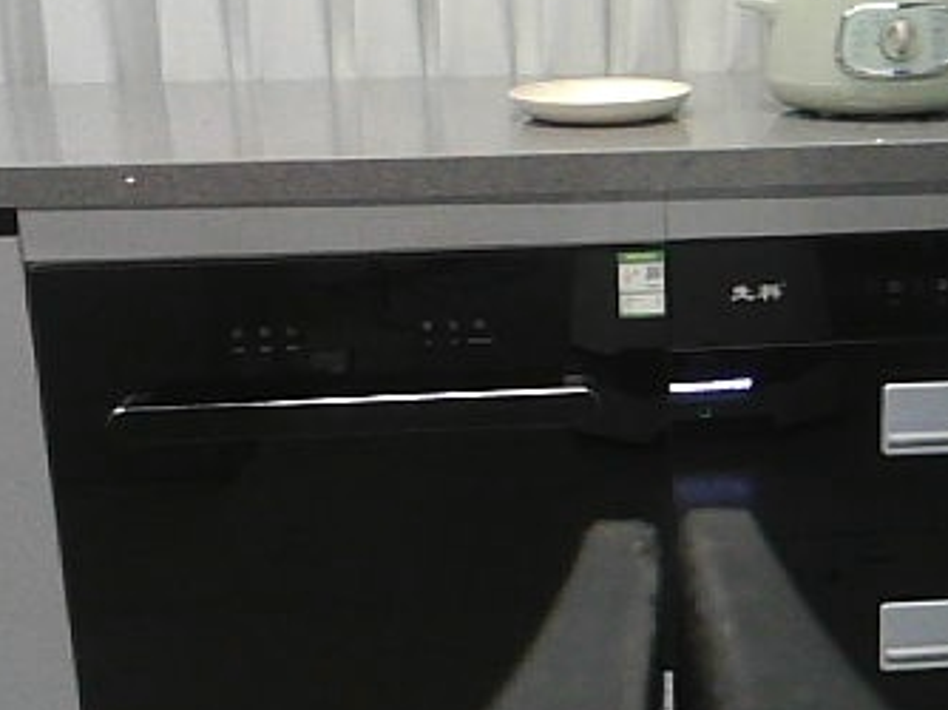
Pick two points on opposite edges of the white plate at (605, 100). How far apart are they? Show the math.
Physical span: about 18.4 cm
Opposite edges: (515, 100), (682, 100)
Apparent span = 682 - 515 = 167 px
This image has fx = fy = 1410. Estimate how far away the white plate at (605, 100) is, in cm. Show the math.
Depth = focal length * physical span / apparent span = 1410 * 18.4 / 167 = 155.4 cm
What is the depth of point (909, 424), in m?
1.360
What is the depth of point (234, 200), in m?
1.264
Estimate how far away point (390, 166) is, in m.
1.268
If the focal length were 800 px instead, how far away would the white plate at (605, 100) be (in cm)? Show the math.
Depth = focal length * physical span / apparent span = 800 * 18.4 / 167 = 88.1 cm
